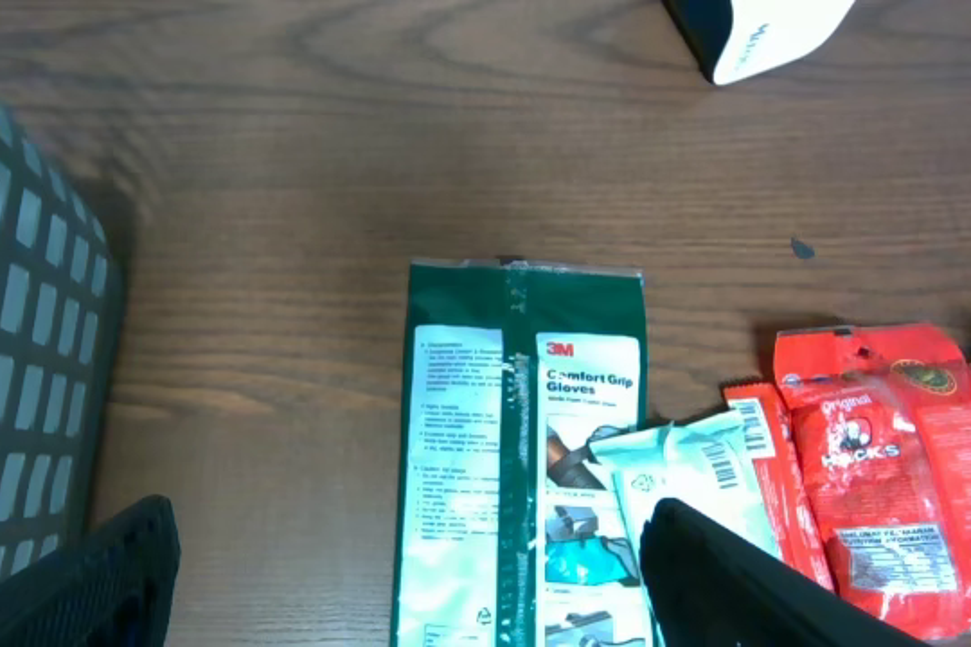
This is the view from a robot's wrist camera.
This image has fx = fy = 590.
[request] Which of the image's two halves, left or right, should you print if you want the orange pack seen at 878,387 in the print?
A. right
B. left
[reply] A.
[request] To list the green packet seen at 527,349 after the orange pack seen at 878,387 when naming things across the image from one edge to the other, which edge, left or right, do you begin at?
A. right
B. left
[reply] A.
